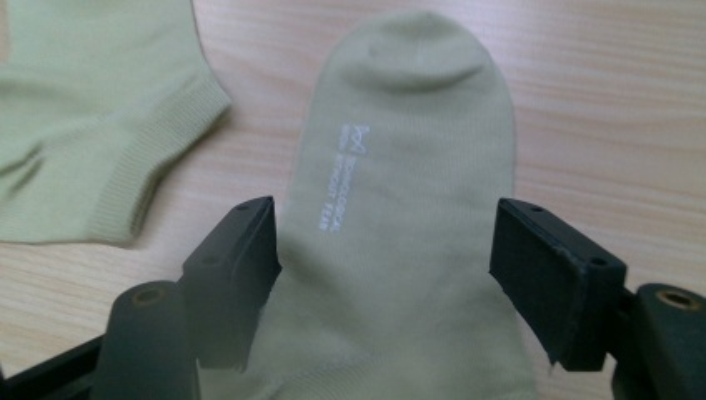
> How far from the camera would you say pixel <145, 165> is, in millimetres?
About 134 millimetres.
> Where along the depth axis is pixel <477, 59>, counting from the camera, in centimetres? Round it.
About 16 centimetres.
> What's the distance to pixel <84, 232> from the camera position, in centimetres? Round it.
About 12 centimetres.
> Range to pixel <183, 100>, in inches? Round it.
About 6 inches.
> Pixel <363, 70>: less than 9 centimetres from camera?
No.
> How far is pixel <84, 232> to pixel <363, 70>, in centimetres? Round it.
About 12 centimetres.
